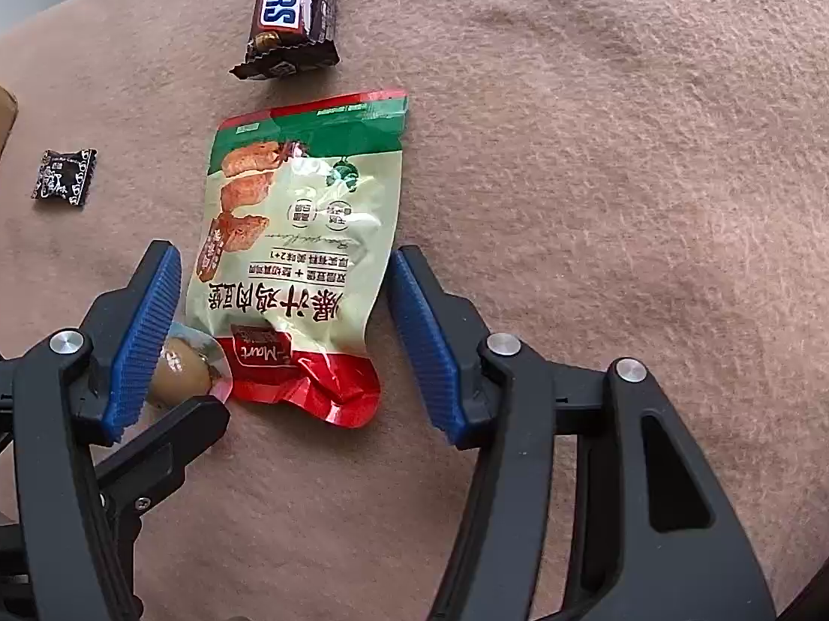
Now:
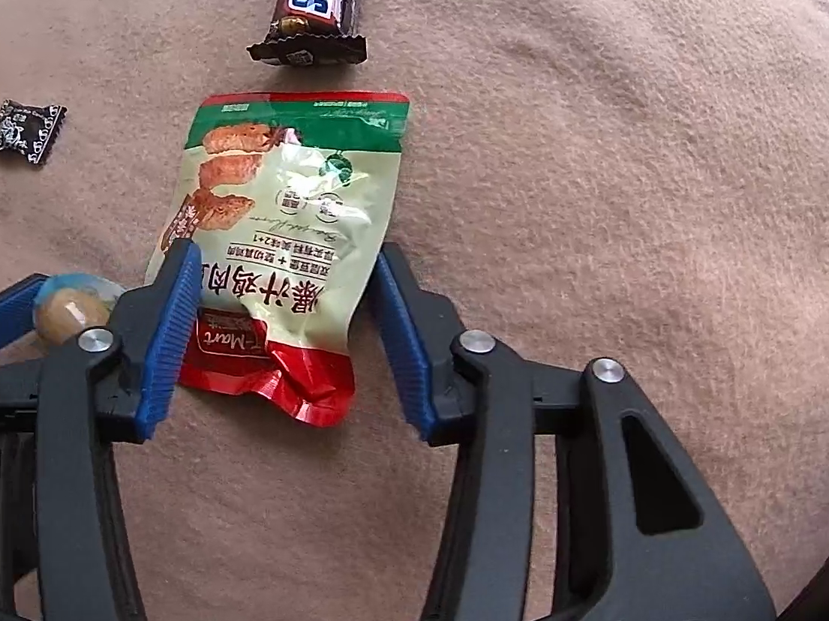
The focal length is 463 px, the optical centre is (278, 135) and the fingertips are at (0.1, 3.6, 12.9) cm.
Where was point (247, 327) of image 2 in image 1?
[274, 339]
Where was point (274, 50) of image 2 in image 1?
[257, 67]
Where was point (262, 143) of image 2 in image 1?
[272, 160]
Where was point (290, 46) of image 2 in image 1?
[270, 61]
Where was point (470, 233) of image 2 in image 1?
[457, 220]
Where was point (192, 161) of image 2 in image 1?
[214, 186]
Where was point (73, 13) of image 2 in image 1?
[91, 59]
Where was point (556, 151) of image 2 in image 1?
[541, 121]
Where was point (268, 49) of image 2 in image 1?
[251, 67]
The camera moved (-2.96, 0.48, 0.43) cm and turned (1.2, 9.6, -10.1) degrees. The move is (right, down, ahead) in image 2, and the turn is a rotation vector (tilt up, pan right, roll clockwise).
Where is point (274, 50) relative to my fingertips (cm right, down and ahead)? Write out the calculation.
Same point in image 1: (257, 67)
Lens distortion: small
Corrected for the turn = (257, 67) rotated by (-1.2, -9.6, 10.1) degrees = (190, 66)
Shift in x = 190 − 274 = -84 px
Pixels from centre = 190 − 278 = -88 px
Depth = (focal length × move right − pixels from centre × move ahead) / shift = (463 × (-2.96) − (-88) × 0.43) / (-84) = (-1370.48 − (-37.84)) / (-84) = -1332.64 / (-84) = 15.9 cm
Right of the camera = (x − centre x) × depth / focal length = (274 − 278) × 15.9 / 463 = -0.1 cm
Down from the camera = (y − centre y) × depth / focal length = (50 − 135) × 15.9 / 463 = -2.9 cm
Offset = (right, down, depth) − fingertips = (-0.1, -2.9, 15.9) − (0.1, 3.6, 12.9) = (-0.2, -6.5, 3.0) cm
Would closing now pinch that exact spot? no
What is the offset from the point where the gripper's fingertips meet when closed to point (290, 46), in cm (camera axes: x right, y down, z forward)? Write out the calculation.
Same point in image 1: (270, 61)
Lens distortion: small
Corrected for the turn = (270, 61) rotated by (-1.2, -9.6, 10.1) degrees = (205, 63)
Shift in x = 205 − 290 = -85 px
Pixels from centre = 205 − 278 = -73 px
Depth = (focal length × move right − pixels from centre × move ahead) / shift = (463 × (-2.96) − (-73) × 0.43) / (-85) = (-1370.48 − (-31.39)) / (-85) = -1339.09 / (-85) = 15.8 cm
Right of the camera = (x − centre x) × depth / focal length = (290 − 278) × 15.8 / 463 = 0.4 cm
Down from the camera = (y − centre y) × depth / focal length = (46 − 135) × 15.8 / 463 = -3.0 cm
Offset = (right, down, depth) − fingertips = (0.4, -3.0, 15.8) − (0.1, 3.6, 12.9) = (0.3, -6.6, 2.9) cm
Would closing now pinch that exact spot? no
